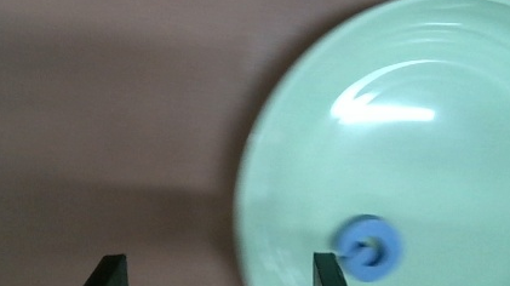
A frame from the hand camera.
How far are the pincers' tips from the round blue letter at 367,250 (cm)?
9.4 cm

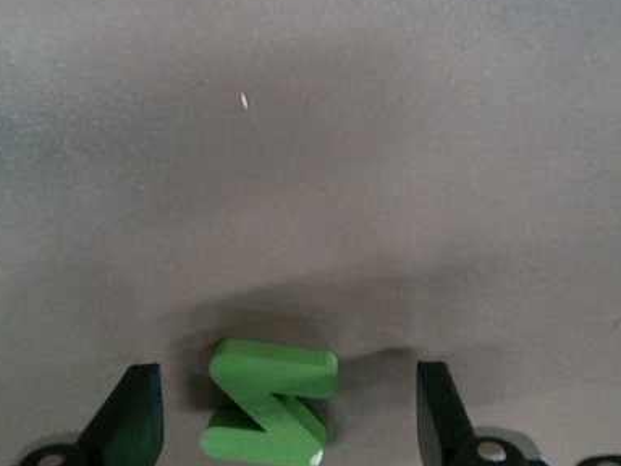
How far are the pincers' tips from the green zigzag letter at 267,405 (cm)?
0.9 cm

